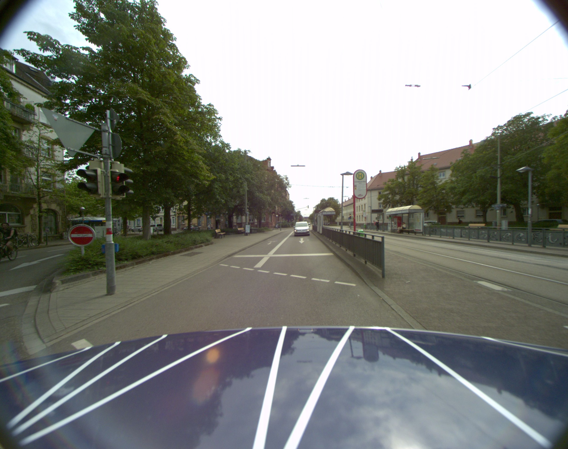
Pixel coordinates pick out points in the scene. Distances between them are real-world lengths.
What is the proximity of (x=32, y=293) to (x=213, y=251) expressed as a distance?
667 centimetres

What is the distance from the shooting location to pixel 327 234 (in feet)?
50.6

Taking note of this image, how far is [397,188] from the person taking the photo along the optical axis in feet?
168

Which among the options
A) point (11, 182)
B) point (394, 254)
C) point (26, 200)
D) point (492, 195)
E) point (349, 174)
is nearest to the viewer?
point (394, 254)

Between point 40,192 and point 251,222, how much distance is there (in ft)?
119

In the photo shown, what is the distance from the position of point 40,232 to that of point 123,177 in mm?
26457

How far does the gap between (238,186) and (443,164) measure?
160 ft

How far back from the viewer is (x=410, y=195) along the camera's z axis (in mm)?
42011

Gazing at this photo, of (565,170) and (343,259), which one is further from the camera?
(565,170)

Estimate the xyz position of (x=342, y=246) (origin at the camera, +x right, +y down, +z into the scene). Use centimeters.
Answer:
(280, 96, 971)

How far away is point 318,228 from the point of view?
24.0 metres

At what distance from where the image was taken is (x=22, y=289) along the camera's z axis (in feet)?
18.2

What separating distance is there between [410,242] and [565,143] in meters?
16.0

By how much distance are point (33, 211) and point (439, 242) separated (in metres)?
35.7

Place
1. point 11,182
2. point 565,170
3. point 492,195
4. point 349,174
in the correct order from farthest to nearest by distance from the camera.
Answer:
point 492,195 → point 11,182 → point 565,170 → point 349,174

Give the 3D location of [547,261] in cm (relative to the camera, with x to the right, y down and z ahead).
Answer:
(936, 125, 711)

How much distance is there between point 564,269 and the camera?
6.05 metres

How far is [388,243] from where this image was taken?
13.9m

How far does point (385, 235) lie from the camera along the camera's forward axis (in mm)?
20753

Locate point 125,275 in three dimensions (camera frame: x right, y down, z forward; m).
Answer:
(-5.31, 1.62, 6.62)

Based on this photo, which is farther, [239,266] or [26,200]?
[26,200]

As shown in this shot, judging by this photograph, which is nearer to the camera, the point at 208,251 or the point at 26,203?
the point at 208,251

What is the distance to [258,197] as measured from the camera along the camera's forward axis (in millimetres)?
27370
